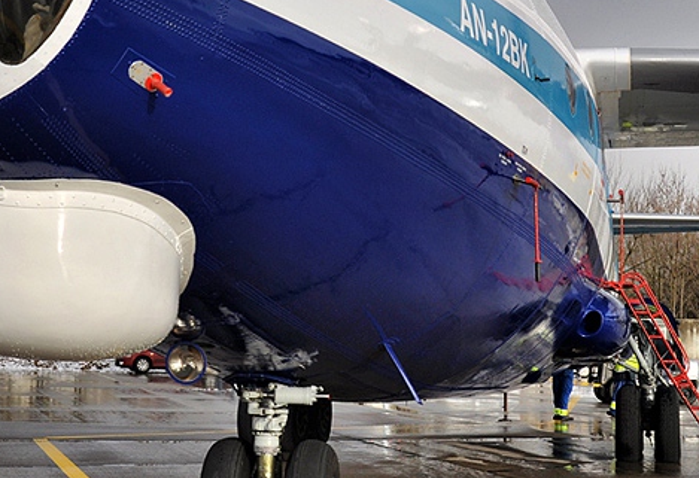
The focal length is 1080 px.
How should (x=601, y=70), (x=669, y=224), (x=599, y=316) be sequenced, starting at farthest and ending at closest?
(x=669, y=224)
(x=601, y=70)
(x=599, y=316)

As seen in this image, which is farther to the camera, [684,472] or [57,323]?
[684,472]

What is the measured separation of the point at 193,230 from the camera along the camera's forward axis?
4.74 metres

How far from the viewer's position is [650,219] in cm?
1678

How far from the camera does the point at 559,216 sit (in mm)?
7239

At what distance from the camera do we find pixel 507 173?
6129 mm

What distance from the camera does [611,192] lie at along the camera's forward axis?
35.5 feet

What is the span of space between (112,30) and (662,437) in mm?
10390

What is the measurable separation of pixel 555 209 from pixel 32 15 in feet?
13.8

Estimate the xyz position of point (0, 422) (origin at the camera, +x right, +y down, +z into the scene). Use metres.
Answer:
(-5.28, 2.76, 16.48)

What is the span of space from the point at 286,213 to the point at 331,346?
1.24 m

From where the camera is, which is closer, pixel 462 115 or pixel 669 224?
pixel 462 115

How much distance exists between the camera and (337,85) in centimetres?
469

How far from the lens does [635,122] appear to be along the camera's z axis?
13786 mm

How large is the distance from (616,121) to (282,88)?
9764 millimetres

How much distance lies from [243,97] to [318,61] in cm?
40

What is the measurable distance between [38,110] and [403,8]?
6.05 feet

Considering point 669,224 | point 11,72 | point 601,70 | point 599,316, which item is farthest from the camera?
point 669,224

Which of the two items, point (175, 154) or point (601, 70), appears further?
point (601, 70)

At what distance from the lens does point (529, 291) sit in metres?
7.03

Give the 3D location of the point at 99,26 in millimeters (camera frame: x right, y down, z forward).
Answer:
(-915, -778, 3876)

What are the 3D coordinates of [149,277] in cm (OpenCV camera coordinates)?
(-83, 16, 449)

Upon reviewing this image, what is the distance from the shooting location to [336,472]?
614 cm
